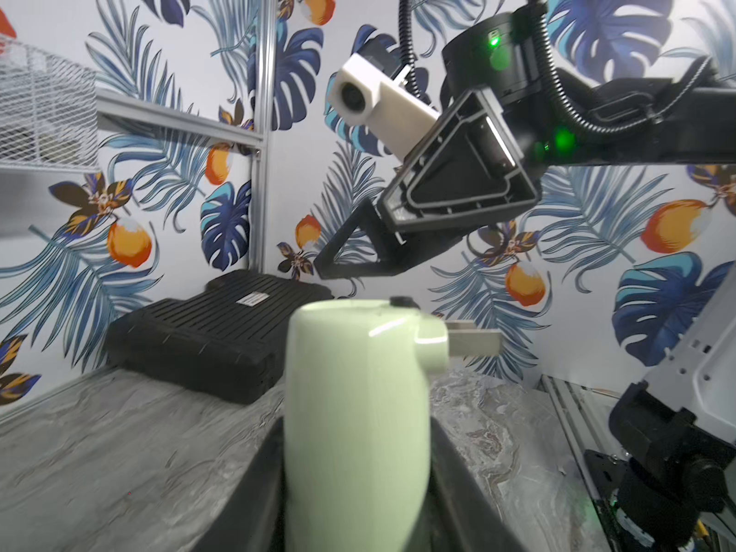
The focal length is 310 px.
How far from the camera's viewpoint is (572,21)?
0.507 metres

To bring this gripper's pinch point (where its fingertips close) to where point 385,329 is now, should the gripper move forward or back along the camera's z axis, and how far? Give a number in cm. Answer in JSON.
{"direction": "back", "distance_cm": 2.6}

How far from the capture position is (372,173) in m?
0.689

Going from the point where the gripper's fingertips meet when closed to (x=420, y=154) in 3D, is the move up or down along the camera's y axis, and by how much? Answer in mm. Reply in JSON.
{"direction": "up", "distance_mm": 108}

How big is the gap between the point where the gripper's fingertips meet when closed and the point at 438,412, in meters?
0.473

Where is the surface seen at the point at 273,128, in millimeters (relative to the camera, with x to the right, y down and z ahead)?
(-236, -346, 750)

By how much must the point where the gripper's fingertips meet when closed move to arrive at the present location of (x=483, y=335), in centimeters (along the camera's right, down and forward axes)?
(3.9, -2.8, 0.3)

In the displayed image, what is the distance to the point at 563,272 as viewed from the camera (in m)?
0.611

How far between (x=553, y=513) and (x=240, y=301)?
575 mm

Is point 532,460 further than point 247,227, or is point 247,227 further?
point 247,227

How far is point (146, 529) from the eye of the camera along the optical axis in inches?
11.80

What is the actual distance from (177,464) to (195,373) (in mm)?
130

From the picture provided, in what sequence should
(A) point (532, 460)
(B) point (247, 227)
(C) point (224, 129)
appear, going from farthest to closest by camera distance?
1. (B) point (247, 227)
2. (C) point (224, 129)
3. (A) point (532, 460)

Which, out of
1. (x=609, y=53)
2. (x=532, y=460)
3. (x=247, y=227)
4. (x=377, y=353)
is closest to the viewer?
(x=377, y=353)

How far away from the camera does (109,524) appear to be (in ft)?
0.975

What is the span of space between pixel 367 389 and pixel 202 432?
1.440ft

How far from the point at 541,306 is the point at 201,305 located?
2.182 ft

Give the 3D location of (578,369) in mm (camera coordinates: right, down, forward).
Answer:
(422, 174, 640)

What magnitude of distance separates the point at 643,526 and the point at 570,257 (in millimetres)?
391

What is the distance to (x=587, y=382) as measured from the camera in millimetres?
640

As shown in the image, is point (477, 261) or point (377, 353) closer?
point (377, 353)

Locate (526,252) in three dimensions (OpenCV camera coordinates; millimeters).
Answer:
(317, -46, 624)

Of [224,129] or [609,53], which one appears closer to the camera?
[609,53]

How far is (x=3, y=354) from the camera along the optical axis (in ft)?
1.273

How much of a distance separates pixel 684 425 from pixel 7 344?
0.780 meters

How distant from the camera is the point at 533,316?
646 mm

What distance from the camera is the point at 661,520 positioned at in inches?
13.33
